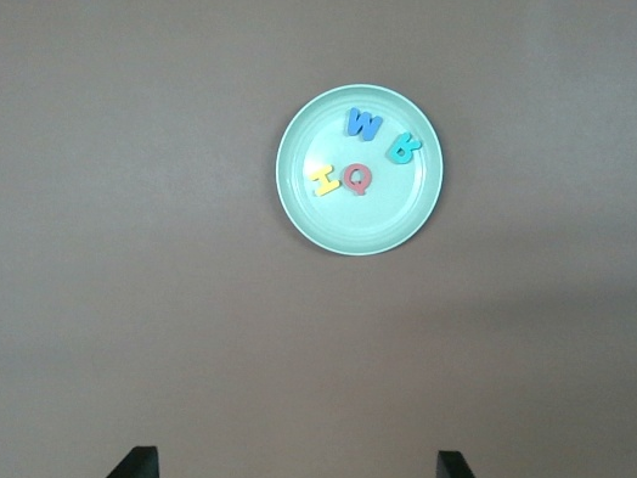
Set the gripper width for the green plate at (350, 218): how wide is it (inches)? 7.8 in
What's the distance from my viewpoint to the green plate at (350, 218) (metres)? 0.595 m
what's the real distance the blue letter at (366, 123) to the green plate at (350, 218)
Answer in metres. 0.115 m
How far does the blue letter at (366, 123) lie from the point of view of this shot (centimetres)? 56.8 cm
